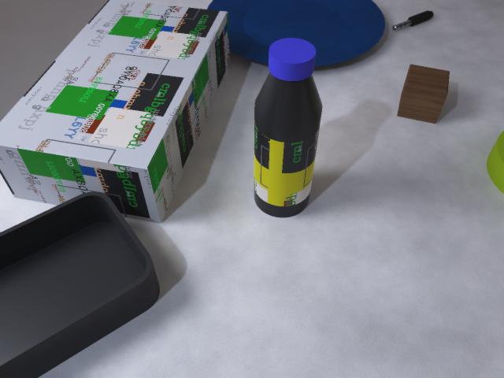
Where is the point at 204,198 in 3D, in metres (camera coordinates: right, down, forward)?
(-0.041, 0.008, 0.400)

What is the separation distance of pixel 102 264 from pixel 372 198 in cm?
22.9

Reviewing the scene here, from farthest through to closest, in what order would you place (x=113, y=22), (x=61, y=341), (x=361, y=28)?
(x=361, y=28), (x=113, y=22), (x=61, y=341)

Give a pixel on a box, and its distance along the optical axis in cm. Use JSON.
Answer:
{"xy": [119, 109], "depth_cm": 37.6}

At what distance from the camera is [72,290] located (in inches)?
13.27

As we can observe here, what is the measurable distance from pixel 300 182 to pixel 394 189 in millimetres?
102

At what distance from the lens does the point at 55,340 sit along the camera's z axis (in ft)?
0.936

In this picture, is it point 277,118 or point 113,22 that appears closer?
point 277,118

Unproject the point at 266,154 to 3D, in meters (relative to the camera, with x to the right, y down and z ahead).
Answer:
(0.011, -0.025, 0.338)

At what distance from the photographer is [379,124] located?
46.4 cm

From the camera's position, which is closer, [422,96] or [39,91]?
[39,91]

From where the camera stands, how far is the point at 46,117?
0.369 m

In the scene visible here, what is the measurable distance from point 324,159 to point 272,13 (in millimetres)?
270

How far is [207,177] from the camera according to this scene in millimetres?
416

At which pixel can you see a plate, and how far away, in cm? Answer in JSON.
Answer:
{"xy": [305, 20], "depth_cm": 59.3}

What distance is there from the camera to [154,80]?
1.320 feet

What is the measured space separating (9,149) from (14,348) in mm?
145

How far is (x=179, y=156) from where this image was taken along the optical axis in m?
0.399

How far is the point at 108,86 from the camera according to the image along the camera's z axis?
397 mm
